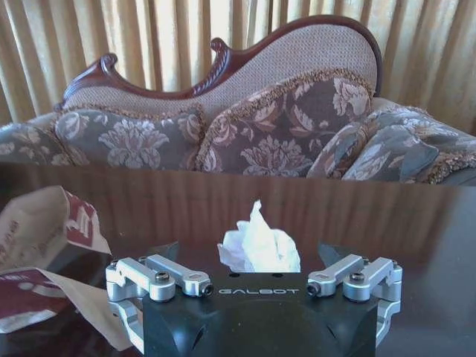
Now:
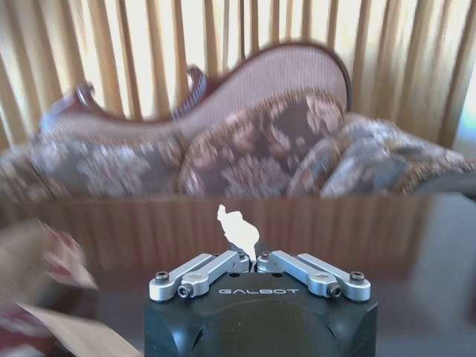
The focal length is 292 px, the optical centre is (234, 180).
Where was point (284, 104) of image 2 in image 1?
[310, 84]
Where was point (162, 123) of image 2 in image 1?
[183, 98]
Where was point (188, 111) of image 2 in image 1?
[210, 87]
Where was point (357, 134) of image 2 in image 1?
[385, 121]
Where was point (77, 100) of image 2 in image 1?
[100, 70]
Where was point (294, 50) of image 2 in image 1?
[324, 28]
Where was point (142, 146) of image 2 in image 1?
[162, 120]
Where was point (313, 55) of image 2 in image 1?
[344, 33]
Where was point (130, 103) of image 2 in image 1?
[152, 75]
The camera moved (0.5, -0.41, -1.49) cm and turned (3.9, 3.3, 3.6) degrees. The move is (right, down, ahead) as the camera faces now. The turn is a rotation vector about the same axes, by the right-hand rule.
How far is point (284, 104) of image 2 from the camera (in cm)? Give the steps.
Match in image 1: (310, 84)
Lens distortion: small
Without the rotation = (310, 84) rotated by (-3.9, -3.3, -3.6) degrees = (286, 103)
Shift in x = 286 − 284 = 2 px, too small to triangulate
Depth ≈ 125.8 cm
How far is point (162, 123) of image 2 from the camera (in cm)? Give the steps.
Match in image 1: (183, 98)
Lens distortion: small
Without the rotation = (183, 98) rotated by (-3.9, -3.3, -3.6) degrees = (162, 122)
Shift in y = 122 − 123 = -1 px, too small to triangulate
Depth ≈ 152.8 cm
